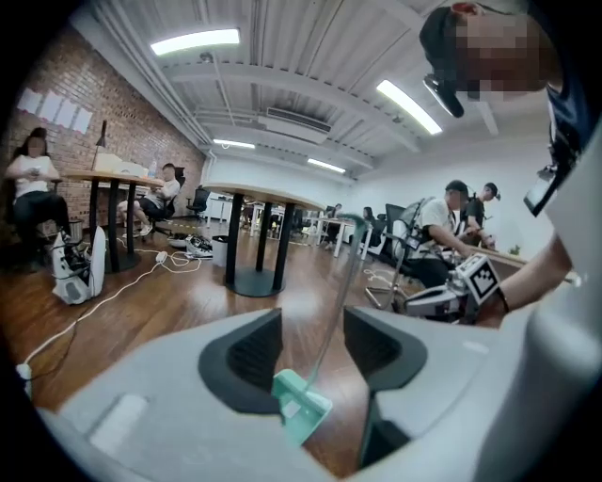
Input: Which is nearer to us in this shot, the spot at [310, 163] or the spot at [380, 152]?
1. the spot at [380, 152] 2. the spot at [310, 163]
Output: 1. the spot at [380, 152]
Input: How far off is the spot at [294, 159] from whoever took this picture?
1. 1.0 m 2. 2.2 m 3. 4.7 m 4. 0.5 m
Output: 3. 4.7 m
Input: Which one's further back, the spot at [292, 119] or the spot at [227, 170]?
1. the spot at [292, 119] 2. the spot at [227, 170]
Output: 2. the spot at [227, 170]
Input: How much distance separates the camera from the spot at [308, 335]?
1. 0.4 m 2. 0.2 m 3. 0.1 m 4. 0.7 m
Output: 4. 0.7 m
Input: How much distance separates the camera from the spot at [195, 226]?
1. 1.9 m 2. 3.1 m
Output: 2. 3.1 m
